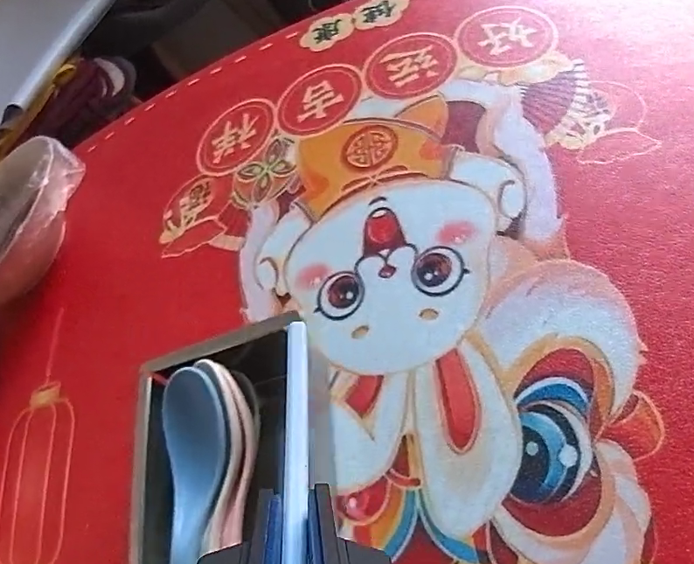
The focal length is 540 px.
Input: What's the straight distance from the spot at column 513, row 330 over to the spot at column 123, row 520 (meters)? Tell me briefly.
Output: Just about 0.235 metres.
Input: What's the straight distance from the spot at column 98, row 198 over to the spot at column 535, row 344 (meters)? Tell me briefly.
Output: Just about 0.407 metres.
Input: What's the straight distance from the spot at column 148, row 242 over to the spot at column 58, row 224 (meters)? Tell me briefly.
Output: Just about 0.119 metres.
Input: What distance is the spot at column 531, row 227 from the camera at (meters)? Tell me briefly.
Output: Roughly 0.259 metres.
